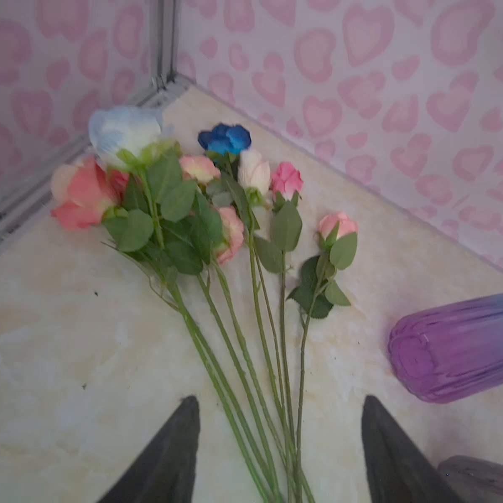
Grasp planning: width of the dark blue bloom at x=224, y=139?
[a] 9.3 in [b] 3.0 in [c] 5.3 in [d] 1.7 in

[d] 1.7 in

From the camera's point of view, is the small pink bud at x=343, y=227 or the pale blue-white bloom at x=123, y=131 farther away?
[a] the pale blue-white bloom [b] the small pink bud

[b] the small pink bud

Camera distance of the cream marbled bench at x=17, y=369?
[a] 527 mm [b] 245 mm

[b] 245 mm

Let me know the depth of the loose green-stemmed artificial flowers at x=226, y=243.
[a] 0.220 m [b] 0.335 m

[b] 0.335 m

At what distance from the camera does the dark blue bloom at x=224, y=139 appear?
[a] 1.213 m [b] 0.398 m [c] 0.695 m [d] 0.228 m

[b] 0.398 m

